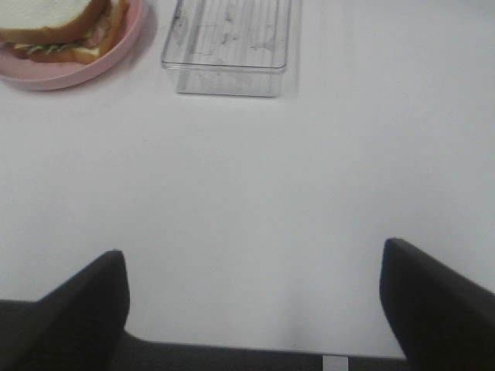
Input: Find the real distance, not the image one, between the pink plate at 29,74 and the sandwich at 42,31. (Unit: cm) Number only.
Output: 6.0
